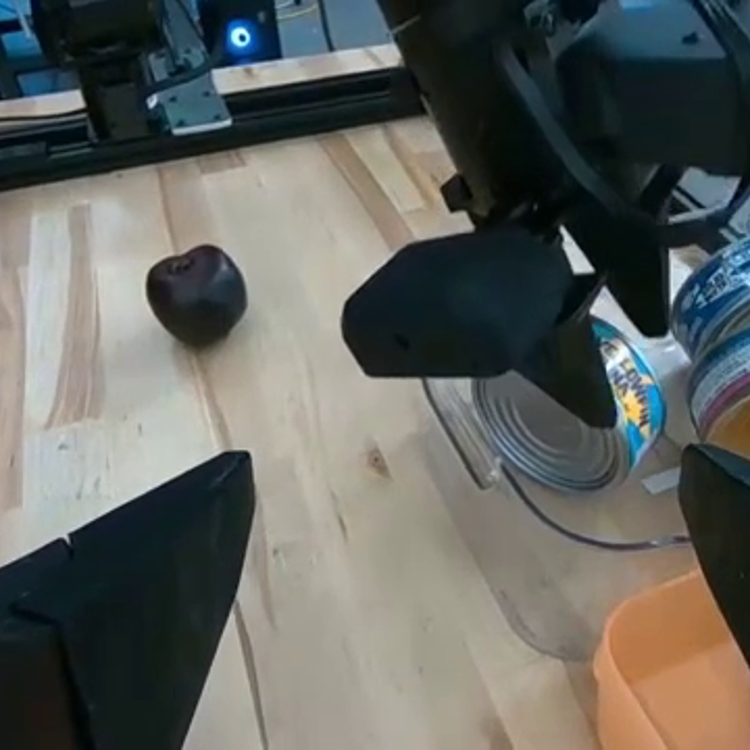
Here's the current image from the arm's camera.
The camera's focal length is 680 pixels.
For the fingertips to be even with the small dark round fruit seen at 194,282, the arm must advance 28 centimetres.
For alignment with the small dark round fruit seen at 194,282, the direction of travel is left.
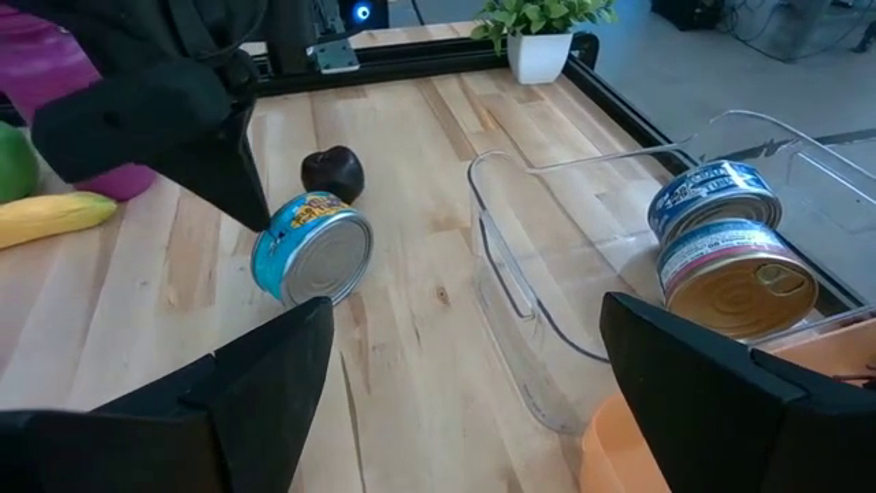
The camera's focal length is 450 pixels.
For the fingertips to be even with the small dark round fruit seen at 333,173, the arm must advance 29 centimetres.
For alignment with the blue tuna can seen at 311,252, the direction of travel is left.
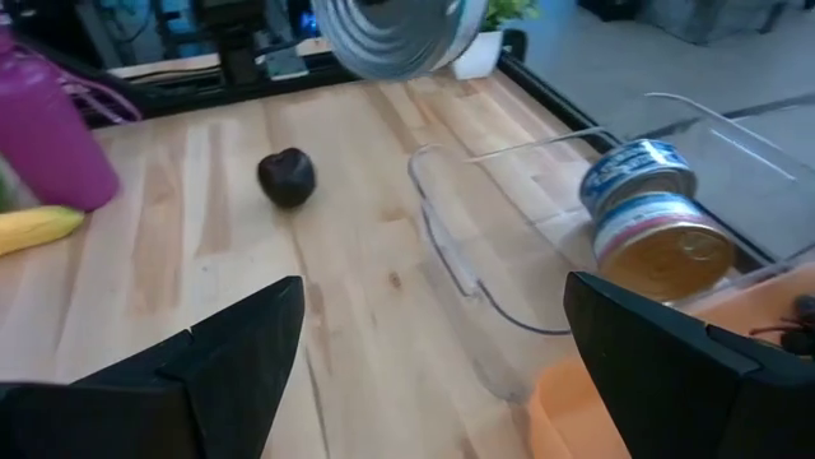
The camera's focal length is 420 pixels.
For the fingertips to be even with the small dark round fruit seen at 287,176, the arm must advance 28 centimetres.
For alignment with the small dark round fruit seen at 287,176, the direction of travel is left.
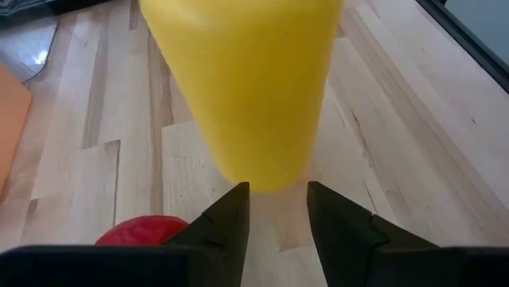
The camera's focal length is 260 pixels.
For alignment with the bottle, the direction of travel is left.
